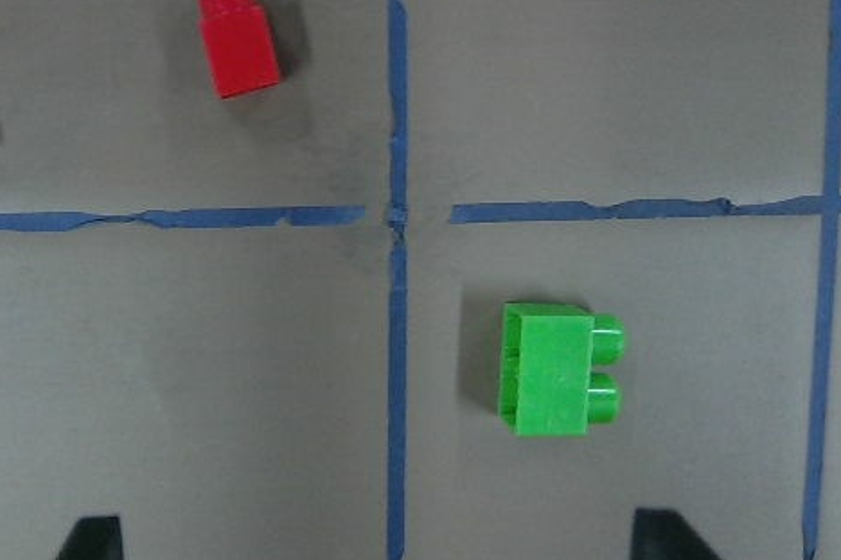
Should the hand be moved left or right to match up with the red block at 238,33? left
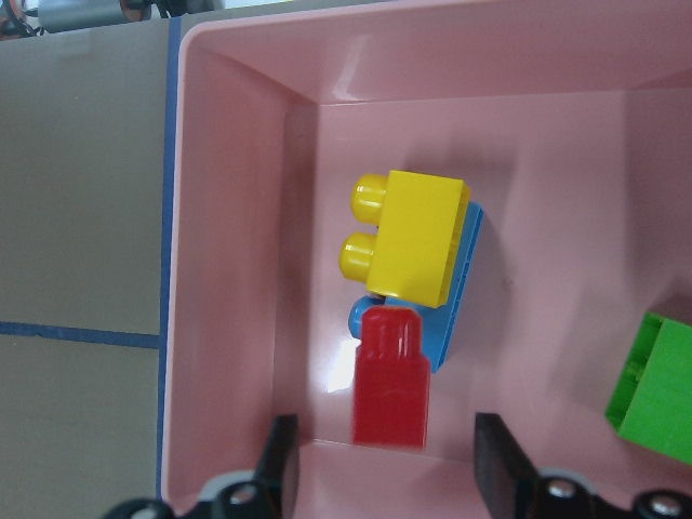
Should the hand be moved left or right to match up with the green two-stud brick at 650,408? right
